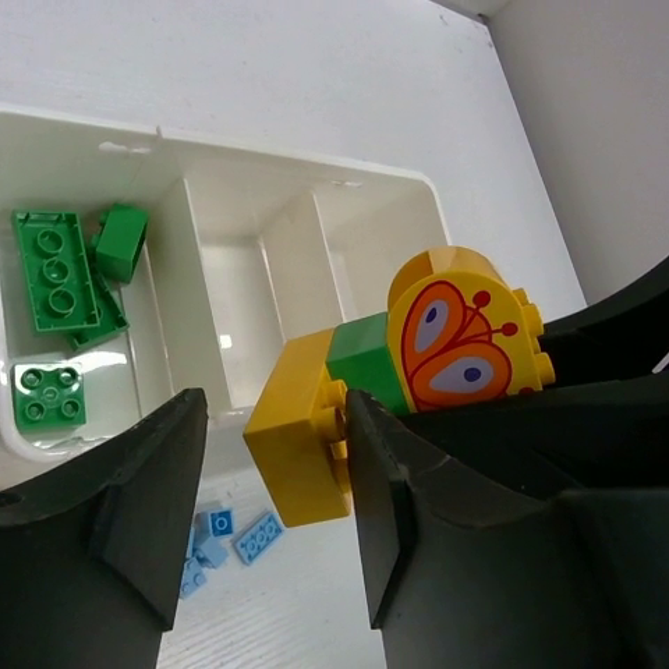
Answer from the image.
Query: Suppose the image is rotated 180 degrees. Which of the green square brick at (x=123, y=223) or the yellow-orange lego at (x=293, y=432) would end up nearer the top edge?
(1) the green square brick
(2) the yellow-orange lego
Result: (2) the yellow-orange lego
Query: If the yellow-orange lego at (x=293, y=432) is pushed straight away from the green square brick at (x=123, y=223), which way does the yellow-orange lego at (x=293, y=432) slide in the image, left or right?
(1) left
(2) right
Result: (2) right
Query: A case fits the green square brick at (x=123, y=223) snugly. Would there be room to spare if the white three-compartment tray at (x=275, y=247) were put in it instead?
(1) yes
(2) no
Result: (2) no
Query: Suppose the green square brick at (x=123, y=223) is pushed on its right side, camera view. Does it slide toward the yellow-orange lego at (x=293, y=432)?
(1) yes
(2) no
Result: (2) no
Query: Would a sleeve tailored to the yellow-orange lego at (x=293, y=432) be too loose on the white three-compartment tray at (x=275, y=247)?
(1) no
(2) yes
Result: (1) no
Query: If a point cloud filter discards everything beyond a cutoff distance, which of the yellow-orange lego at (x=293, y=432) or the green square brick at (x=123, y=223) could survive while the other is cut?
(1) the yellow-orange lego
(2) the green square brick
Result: (1) the yellow-orange lego
